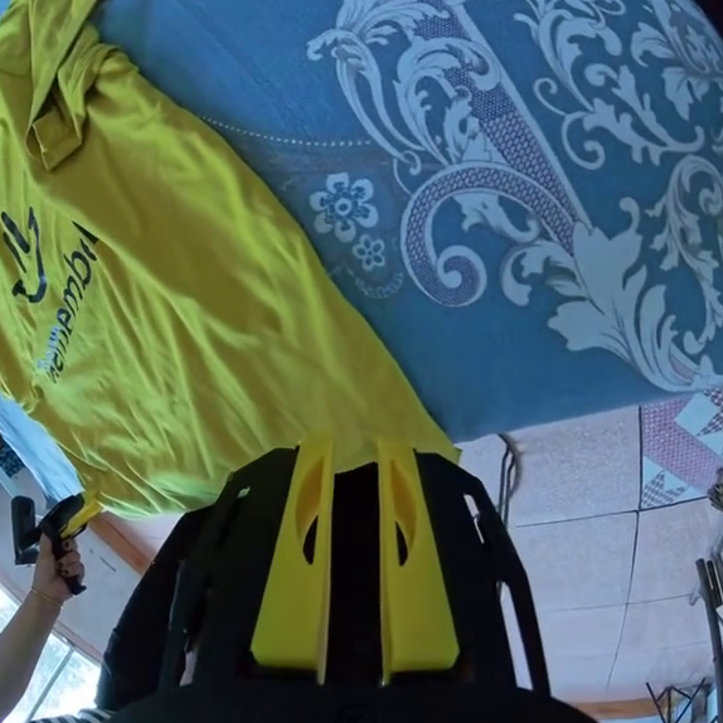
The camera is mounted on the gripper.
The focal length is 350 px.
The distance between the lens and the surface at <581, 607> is 110.8cm.
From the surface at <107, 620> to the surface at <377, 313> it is 408.9cm.
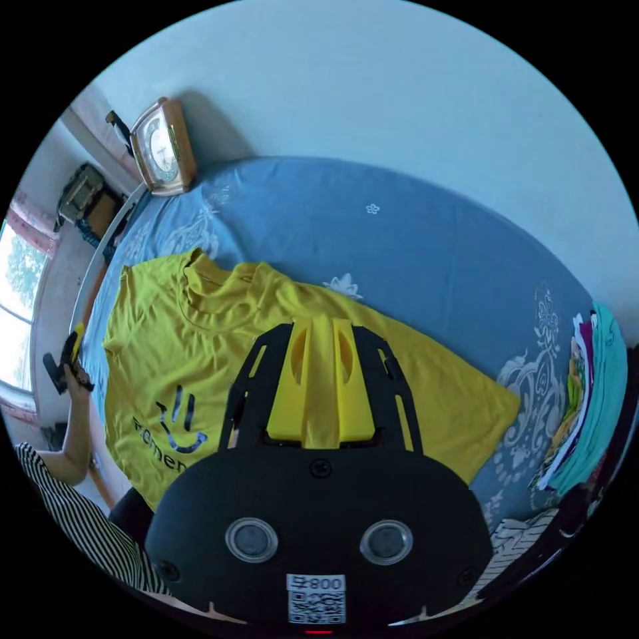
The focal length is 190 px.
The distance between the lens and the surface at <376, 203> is 39.9cm.
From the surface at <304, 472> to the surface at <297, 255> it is 40.9cm.
